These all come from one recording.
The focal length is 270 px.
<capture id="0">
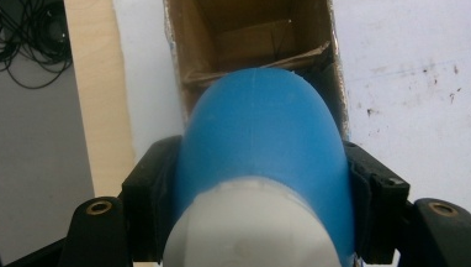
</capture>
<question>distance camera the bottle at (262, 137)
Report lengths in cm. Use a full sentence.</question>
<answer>The z-distance from the camera to the bottle at (262, 137) is 7.8 centimetres.</answer>
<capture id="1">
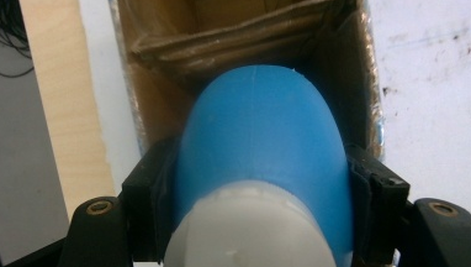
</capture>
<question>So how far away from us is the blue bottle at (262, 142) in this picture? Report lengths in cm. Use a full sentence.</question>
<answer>Looking through the camera, the blue bottle at (262, 142) is about 7.7 centimetres away.</answer>
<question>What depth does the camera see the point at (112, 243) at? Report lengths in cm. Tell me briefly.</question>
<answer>The depth at the point at (112, 243) is 5.5 centimetres.</answer>
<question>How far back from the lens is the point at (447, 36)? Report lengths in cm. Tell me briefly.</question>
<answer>The point at (447, 36) sits 25.5 centimetres from the camera.</answer>
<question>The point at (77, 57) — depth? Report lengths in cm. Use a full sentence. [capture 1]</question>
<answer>Seen from the camera, the point at (77, 57) lies at a depth of 31.7 centimetres.</answer>
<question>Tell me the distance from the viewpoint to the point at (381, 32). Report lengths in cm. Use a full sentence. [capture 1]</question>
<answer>In camera coordinates, the point at (381, 32) has a depth of 26.1 centimetres.</answer>
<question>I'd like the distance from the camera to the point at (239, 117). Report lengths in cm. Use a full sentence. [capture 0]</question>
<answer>From the lens, the point at (239, 117) is about 8.3 centimetres away.</answer>
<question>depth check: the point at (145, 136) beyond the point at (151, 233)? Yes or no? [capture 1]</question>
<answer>yes</answer>
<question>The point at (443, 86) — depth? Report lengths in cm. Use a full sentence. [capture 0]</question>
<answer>The photo places the point at (443, 86) at a depth of 31.5 centimetres.</answer>
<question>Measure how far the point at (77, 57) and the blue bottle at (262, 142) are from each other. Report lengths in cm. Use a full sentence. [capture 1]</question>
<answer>The distance separating the point at (77, 57) and the blue bottle at (262, 142) is roughly 32.7 centimetres.</answer>
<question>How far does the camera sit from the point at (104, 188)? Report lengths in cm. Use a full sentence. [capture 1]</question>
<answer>The point at (104, 188) appears at a camera distance of 32.3 centimetres.</answer>
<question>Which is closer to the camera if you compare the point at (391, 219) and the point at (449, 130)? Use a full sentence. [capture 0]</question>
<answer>Of the point at (391, 219) and the point at (449, 130), the one in front from the camera's view is the point at (391, 219).</answer>
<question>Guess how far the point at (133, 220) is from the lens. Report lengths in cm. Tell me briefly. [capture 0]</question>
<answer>The point at (133, 220) is at a depth of 7.2 centimetres.</answer>
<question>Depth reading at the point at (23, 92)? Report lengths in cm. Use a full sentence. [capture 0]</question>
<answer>Looking through the camera, the point at (23, 92) is about 111.7 centimetres away.</answer>
